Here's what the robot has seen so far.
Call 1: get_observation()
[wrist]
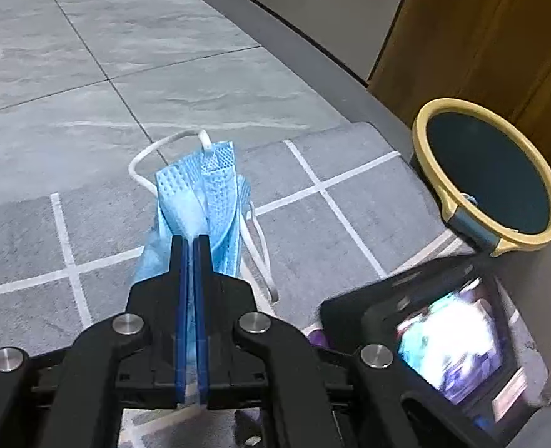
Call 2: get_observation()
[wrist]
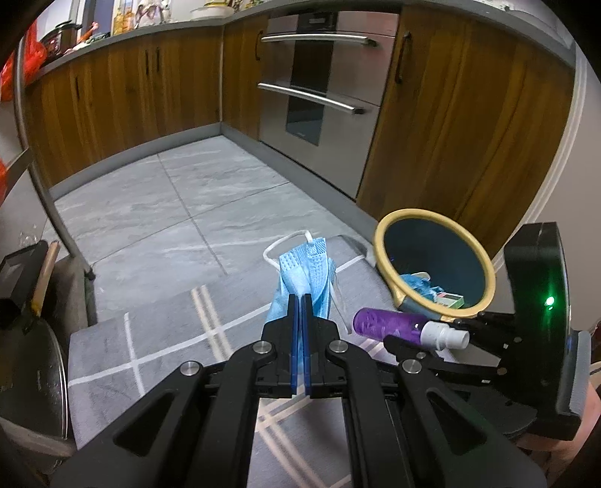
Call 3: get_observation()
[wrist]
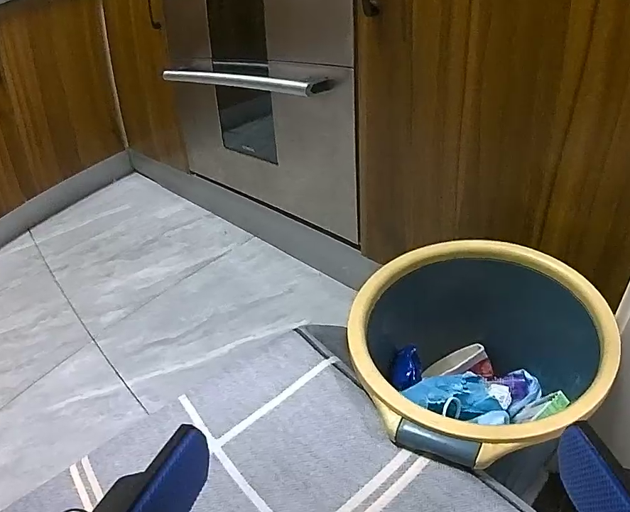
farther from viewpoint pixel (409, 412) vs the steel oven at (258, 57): The steel oven at (258, 57).
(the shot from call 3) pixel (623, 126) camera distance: 35.6 centimetres.
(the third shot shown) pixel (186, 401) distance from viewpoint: 38.3 centimetres.
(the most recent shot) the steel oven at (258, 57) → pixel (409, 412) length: 66.1 centimetres.
